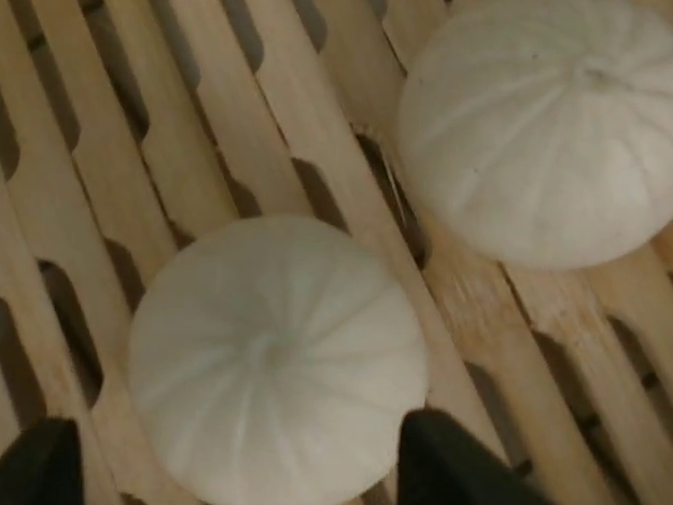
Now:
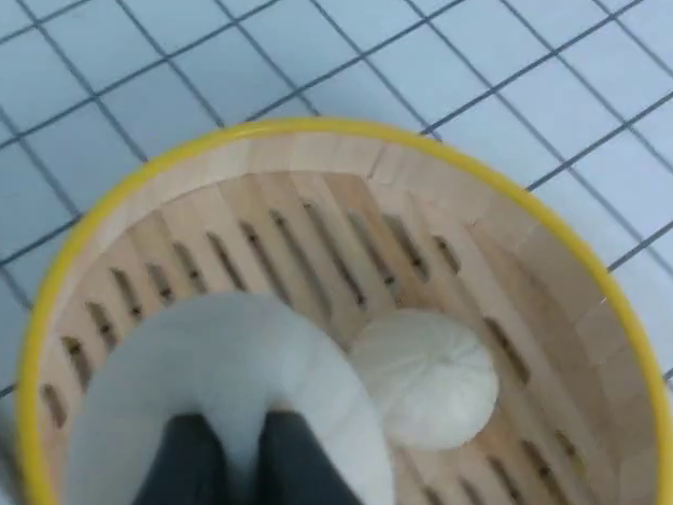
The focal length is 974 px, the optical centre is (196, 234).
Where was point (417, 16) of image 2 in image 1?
out of view
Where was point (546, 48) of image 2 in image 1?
out of view
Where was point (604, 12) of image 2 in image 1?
out of view
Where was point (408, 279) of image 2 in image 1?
out of view
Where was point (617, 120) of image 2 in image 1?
out of view
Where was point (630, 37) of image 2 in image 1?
out of view
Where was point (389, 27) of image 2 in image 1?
out of view
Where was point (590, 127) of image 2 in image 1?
out of view
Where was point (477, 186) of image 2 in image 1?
out of view
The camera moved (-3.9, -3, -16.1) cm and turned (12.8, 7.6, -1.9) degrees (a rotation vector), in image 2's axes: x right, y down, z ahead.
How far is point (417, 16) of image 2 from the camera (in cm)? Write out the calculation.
Match in image 1: out of view, so can't triangulate
Estimated depth ≈ 48.4 cm
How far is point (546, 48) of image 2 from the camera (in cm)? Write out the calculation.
Match in image 1: out of view, so can't triangulate
Estimated depth ≈ 48.0 cm
